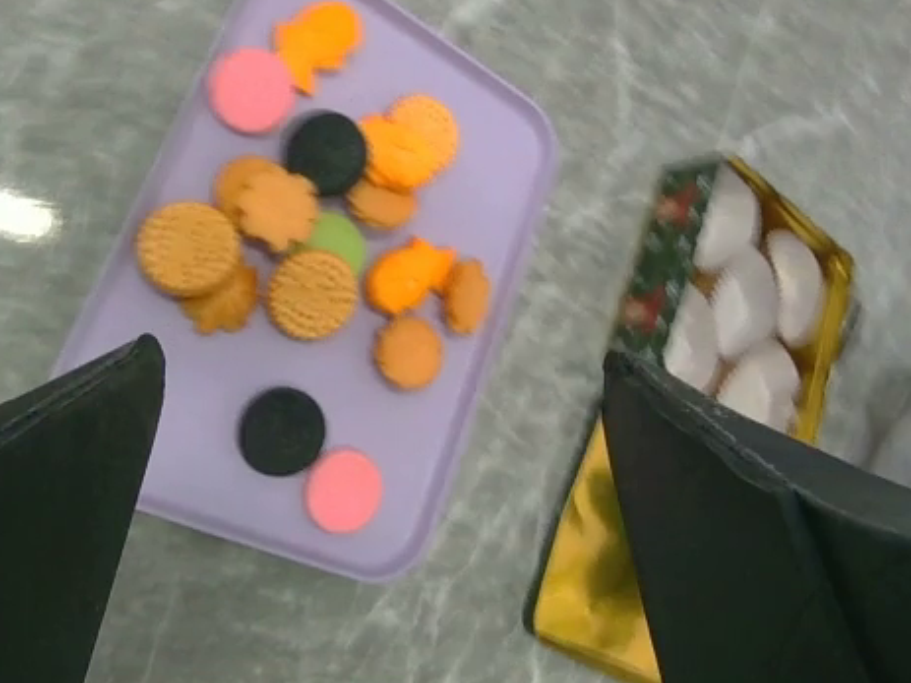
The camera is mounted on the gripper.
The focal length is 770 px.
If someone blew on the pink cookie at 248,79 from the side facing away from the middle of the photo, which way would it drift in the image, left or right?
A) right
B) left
A)
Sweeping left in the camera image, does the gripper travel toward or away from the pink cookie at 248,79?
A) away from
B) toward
B)
